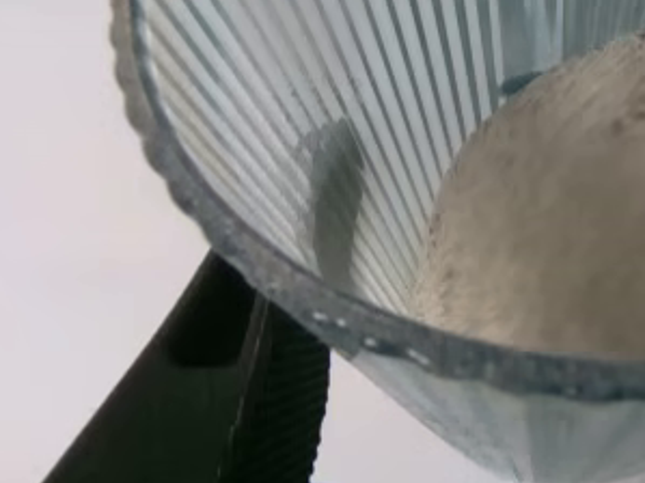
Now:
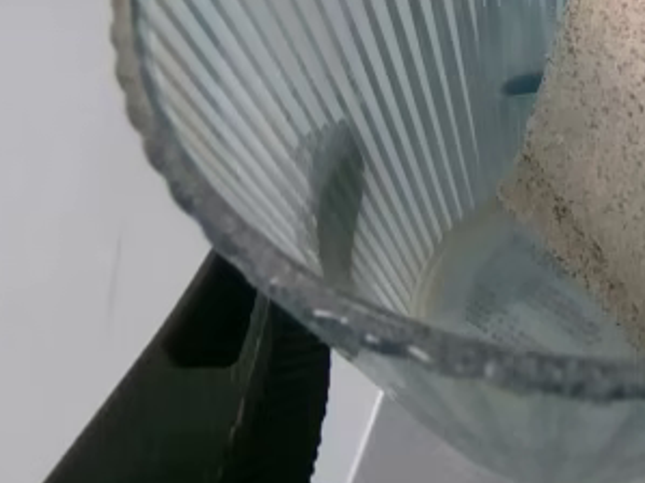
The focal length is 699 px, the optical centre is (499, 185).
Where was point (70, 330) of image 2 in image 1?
hidden
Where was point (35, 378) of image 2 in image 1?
hidden
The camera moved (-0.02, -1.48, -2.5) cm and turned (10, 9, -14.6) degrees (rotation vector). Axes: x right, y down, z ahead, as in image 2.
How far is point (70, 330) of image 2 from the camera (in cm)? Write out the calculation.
Same point in image 1: hidden, so can't triangulate
Estimated depth ≈ 46.7 cm
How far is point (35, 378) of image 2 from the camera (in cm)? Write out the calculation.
Same point in image 1: hidden, so can't triangulate
Estimated depth ≈ 46.4 cm
